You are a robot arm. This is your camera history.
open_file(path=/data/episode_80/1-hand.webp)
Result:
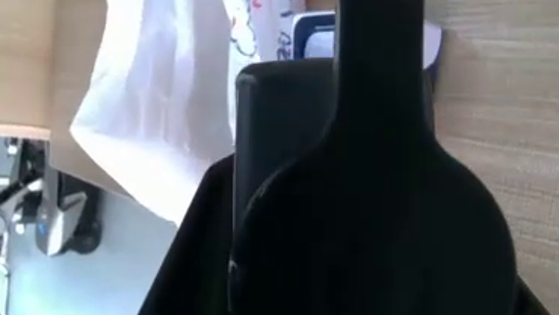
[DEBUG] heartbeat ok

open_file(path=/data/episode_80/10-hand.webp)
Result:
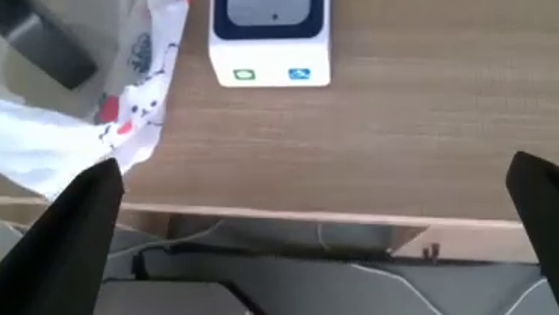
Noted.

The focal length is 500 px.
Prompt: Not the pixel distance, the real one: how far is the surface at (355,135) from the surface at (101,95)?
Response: 22.5 centimeters.

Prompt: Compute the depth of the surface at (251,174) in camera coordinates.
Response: 41.0 centimeters.

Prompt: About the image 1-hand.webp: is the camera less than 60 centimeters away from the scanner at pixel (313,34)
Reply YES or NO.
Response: YES.

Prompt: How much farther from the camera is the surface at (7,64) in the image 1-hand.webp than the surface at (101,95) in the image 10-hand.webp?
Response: 36.4 centimeters.

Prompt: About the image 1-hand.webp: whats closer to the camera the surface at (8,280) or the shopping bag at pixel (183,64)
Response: The shopping bag at pixel (183,64).

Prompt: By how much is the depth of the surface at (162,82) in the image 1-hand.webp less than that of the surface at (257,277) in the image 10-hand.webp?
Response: 54.6 centimeters.

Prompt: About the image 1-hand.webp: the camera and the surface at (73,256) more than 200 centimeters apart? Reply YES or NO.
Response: YES.

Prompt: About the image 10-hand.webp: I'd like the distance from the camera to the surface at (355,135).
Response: 41.1 centimeters.

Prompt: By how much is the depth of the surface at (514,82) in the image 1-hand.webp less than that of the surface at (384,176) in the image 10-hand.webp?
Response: 7.0 centimeters.

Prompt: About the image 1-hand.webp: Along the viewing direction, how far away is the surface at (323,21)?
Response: 36.1 centimeters.

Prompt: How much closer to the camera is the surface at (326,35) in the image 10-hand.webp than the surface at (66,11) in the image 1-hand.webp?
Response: 44.3 centimeters.

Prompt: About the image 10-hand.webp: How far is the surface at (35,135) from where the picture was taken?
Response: 35.2 centimeters.

